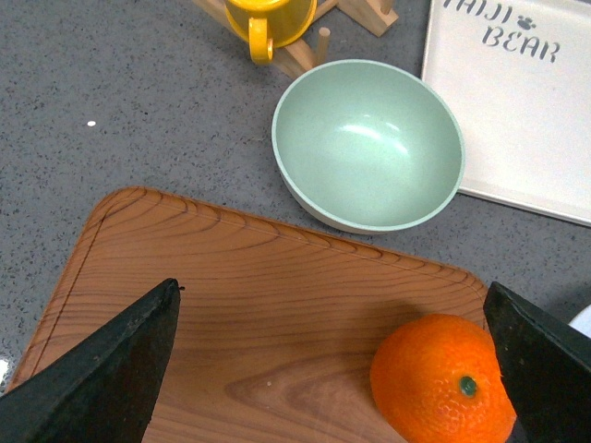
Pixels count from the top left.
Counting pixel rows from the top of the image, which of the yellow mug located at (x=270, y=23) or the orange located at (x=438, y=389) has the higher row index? the orange
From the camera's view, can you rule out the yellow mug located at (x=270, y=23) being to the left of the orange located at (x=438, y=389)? no
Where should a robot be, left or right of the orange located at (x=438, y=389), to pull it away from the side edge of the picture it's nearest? left
